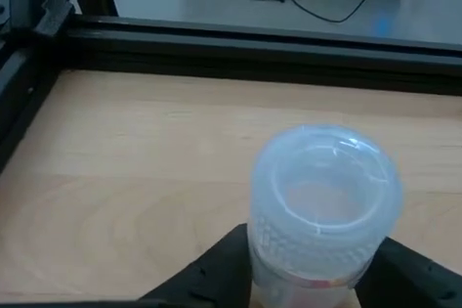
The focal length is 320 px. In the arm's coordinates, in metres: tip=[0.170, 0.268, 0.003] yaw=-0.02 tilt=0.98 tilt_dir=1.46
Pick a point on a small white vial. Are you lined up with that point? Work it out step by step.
Small white vial: at (323, 219)
Spot straight below the gripper: (301, 233)
Gap right in the picture ≈ -0.003 m
Gap up in the picture ≈ -0.013 m (as if seen from straight overhead; perspective puts the point's pixel above the landing spot)
Picture right, in the arm's axes = (cos(yaw), sin(yaw)) = (cos(-0.02), sin(-0.02)) = (1.000, -0.020)
Picture up, in the arm's axes = (-sin(yaw), cos(yaw)) = (0.020, 1.000)
Move = gap right · picture right + gap up · picture up = -0.003 · (1.000, -0.020) + (-0.013) · (0.020, 1.000) = (-0.003, -0.013) m
Target = tip + move = (0.170, 0.268) + (-0.003, -0.013) = (0.167, 0.255) m
Distance to move = √((-0.003)² + (-0.013)²) = 0.013 m
Lined up (within 0.02 m)? 0.013 < 0.02, so yes
